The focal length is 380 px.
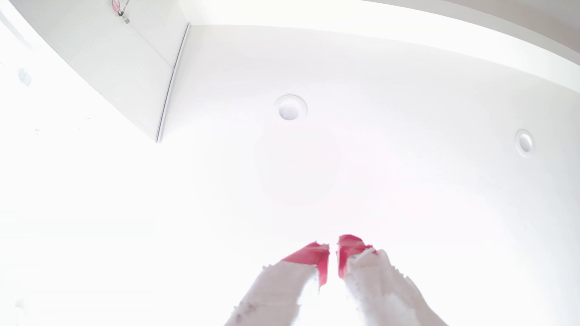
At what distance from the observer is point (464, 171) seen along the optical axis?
0.702 metres

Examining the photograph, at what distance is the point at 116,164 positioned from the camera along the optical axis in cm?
69.3

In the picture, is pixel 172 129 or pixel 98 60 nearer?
pixel 98 60

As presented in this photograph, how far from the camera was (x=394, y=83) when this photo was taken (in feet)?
2.442

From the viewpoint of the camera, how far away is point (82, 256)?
25.49 inches

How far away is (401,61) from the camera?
76.0 centimetres

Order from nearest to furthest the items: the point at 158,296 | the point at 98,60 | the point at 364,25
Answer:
the point at 98,60 < the point at 158,296 < the point at 364,25

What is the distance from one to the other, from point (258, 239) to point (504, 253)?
506 millimetres

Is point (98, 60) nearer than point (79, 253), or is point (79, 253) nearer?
point (98, 60)

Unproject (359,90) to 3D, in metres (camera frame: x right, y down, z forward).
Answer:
(0.110, -0.164, 0.739)

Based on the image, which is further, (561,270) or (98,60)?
(561,270)

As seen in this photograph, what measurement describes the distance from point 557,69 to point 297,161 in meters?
0.727

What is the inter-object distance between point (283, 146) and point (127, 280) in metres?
0.420

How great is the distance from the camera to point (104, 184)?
68.3 centimetres

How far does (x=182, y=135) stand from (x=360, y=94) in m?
0.366

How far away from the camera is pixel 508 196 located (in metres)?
0.691

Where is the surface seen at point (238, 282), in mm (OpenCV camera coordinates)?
(-122, 204, 649)

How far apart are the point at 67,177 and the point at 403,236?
73.3cm

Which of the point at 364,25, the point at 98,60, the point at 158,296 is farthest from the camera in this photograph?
the point at 364,25

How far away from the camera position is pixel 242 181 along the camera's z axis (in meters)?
0.691

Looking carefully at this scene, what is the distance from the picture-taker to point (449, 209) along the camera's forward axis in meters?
0.683

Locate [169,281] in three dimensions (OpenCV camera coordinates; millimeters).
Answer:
(-258, 213, 646)

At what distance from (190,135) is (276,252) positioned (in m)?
0.284
